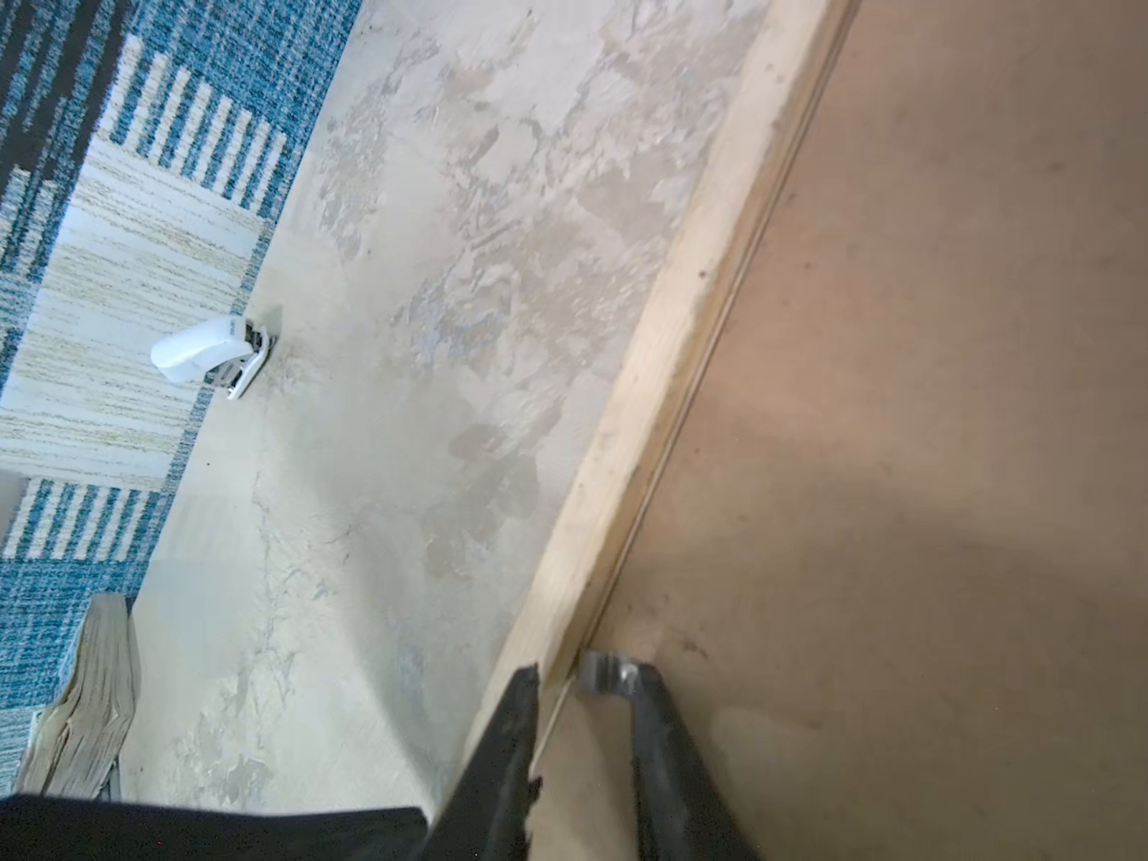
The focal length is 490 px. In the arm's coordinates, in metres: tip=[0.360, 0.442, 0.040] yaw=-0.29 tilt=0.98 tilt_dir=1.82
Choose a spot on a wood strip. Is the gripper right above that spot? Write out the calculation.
Wood strip: at (791, 58)
Going straight down, the gripper lands at: (613, 692)
Error right in the picture: about 0.055 m
Error up in the picture: about 0.125 m
Picture right, in the arm's axes = (cos(yaw), sin(yaw)) = (cos(-0.29), sin(-0.29)) = (0.958, -0.286)
Picture up, in the arm's axes = (-sin(yaw), cos(yaw)) = (0.286, 0.958)
Move = error right * picture right + error up * picture up = 0.055 * (0.958, -0.286) + 0.125 * (0.286, 0.958) = (0.088, 0.104) m
New position = tip + move = (0.360, 0.442) + (0.088, 0.104) = (0.448, 0.546) m
Distance to move = sqrt(0.088^2 + 0.104^2) = 0.136 m
Lined up (within 0.02 m)? 0.136 >= 0.02, so no
